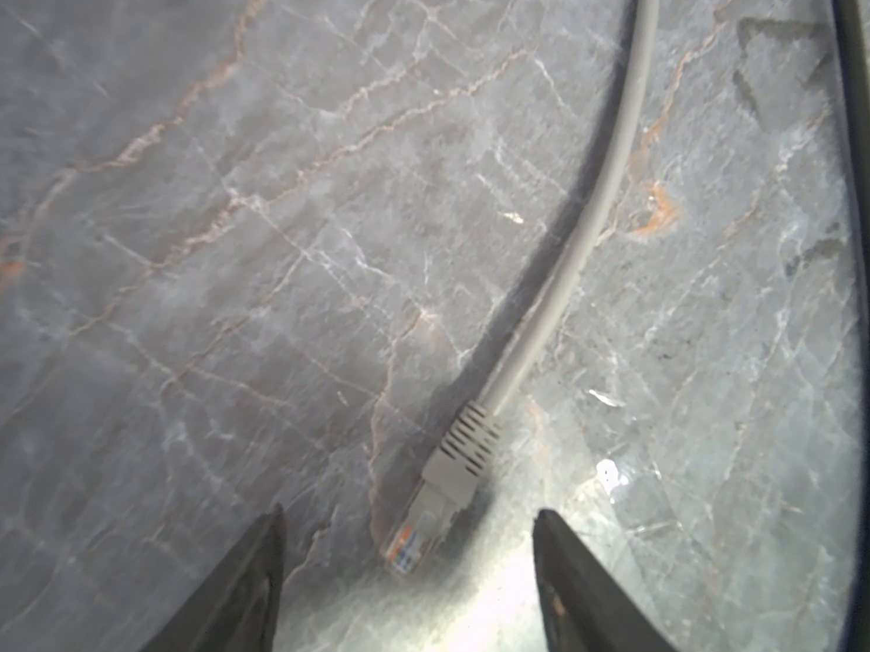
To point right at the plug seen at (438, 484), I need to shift 0.01 metres right and 0.01 metres up.
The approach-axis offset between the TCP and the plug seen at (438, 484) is 0.01 metres.
